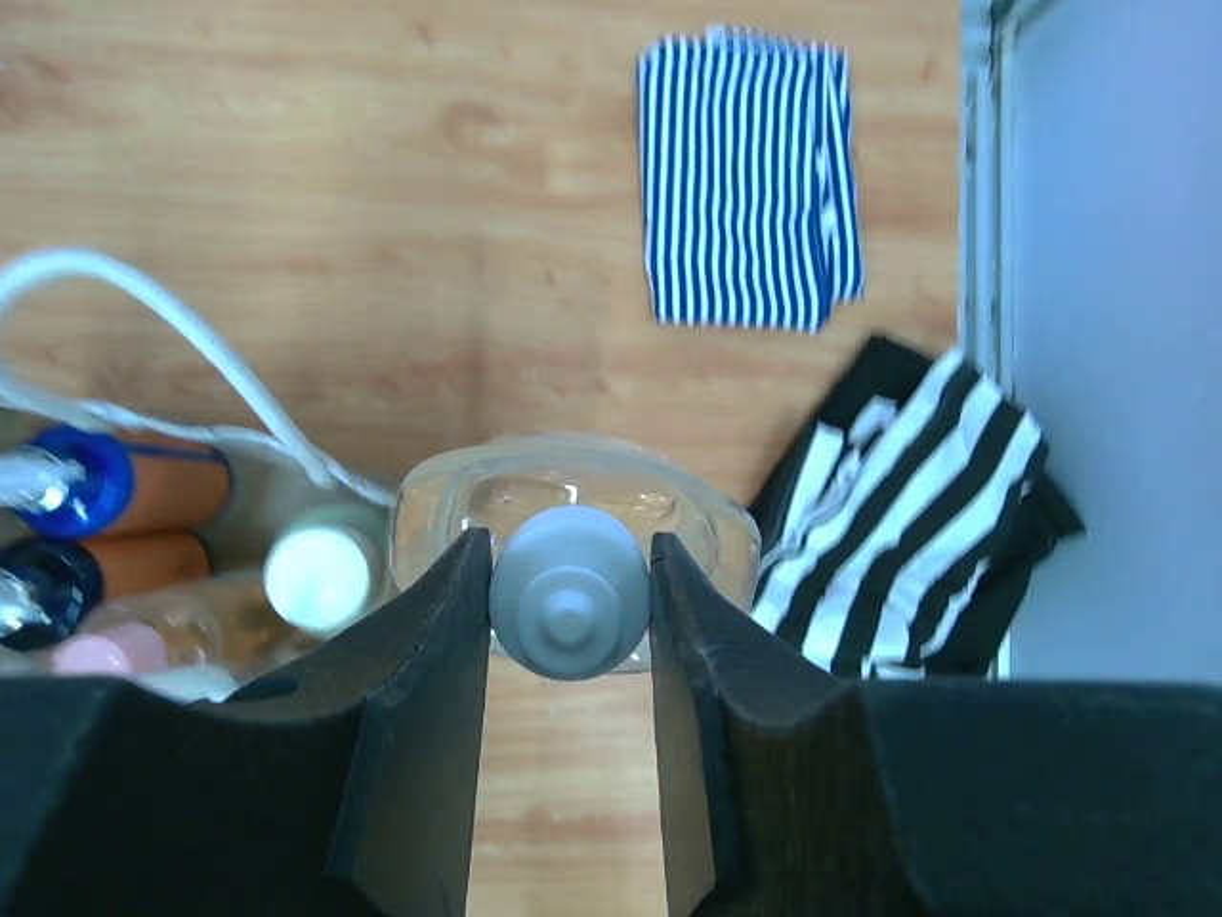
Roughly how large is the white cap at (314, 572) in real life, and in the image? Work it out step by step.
True size ≈ 5.2 cm
Opposite edges: (272, 552), (371, 601)
Apparent size = √((371 − 272)² + (601 − 552)²) = 110 px
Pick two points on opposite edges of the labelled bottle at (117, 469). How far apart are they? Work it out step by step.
True size ≈ 5.0 cm
Opposite edges: (117, 434), (117, 533)
Apparent size = 533 − 434 = 99 px
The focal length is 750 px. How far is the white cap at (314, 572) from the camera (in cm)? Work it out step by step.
Distance = focal length × true size / apparent size = 750 × 5.2 / 110 = 35.5 cm
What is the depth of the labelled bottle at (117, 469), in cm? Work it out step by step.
Distance = focal length × true size / apparent size = 750 × 5.0 / 99 = 37.9 cm
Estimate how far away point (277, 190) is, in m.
0.508
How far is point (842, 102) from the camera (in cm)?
52.9
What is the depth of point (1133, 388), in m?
0.471
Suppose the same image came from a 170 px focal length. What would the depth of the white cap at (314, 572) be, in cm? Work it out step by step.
Distance = focal length × true size / apparent size = 170 × 5.2 / 110 = 8.0 cm
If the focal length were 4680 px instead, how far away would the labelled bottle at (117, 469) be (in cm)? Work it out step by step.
Distance = focal length × true size / apparent size = 4680 × 5.0 / 99 = 236.4 cm
